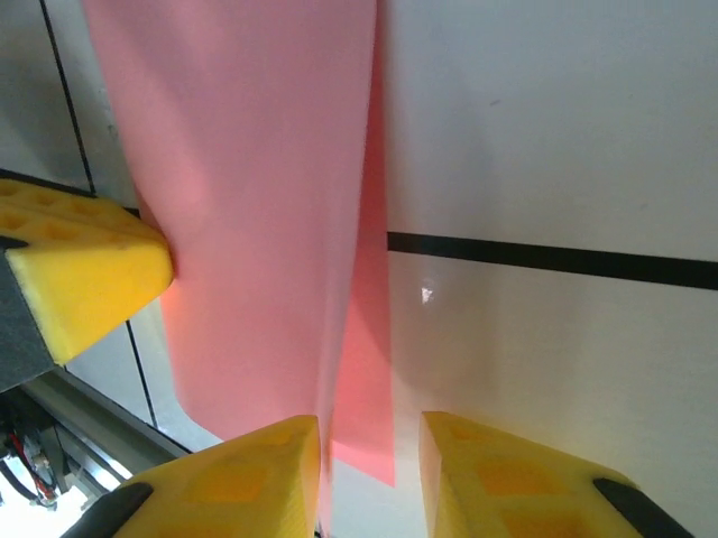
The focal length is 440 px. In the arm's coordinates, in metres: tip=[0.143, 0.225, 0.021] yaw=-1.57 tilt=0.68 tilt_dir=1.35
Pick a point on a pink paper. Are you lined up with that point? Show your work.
Pink paper: at (240, 95)
Spot straight below the gripper: (399, 410)
Offset right in the image ≈ -0.041 m
Offset up in the image ≈ 0.070 m
Image right, in the arm's axes = (cos(yaw), sin(yaw)) = (cos(-1.57), sin(-1.57)) = (0.001, -1.000)
Image up, in the arm's axes = (-sin(yaw), cos(yaw)) = (1.000, 0.001)
Move = offset right × image right + offset up × image up = -0.041 × (0.001, -1.000) + 0.070 × (1.000, 0.001) = (0.070, 0.041) m
Goal = tip + move = (0.143, 0.225) + (0.070, 0.041) = (0.213, 0.266) m
Length of the move = √(0.070² + 0.041²) = 0.081 m
Lined up (within 0.02 m)? 0.081 ≥ 0.02, so no
